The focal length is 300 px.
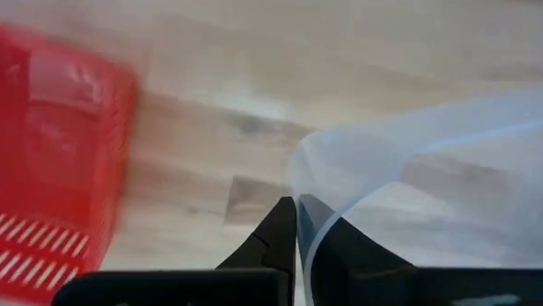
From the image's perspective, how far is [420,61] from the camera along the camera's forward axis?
17.4 cm

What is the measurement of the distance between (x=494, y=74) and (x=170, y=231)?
23.6 centimetres

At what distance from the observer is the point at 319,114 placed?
7.31 inches

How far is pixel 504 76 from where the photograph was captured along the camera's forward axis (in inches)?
7.00

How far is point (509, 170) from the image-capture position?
0.203 meters

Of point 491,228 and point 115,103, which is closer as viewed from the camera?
point 115,103

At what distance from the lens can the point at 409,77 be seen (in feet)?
0.582

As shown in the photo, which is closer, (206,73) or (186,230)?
(206,73)

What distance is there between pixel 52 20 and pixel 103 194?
10.3 cm

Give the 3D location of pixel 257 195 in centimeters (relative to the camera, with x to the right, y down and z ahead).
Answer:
(-1.0, 3.0, 20.8)

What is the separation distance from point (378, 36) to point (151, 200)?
0.180 m

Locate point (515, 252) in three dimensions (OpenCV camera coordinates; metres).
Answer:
(0.191, 0.078, 0.231)

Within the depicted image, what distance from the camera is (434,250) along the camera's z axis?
229 mm

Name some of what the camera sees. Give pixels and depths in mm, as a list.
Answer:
- red basket (50, 165): 193 mm

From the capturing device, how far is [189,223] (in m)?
0.216

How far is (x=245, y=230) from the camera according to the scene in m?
0.220

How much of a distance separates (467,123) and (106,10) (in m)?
0.224

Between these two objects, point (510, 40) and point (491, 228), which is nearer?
point (510, 40)
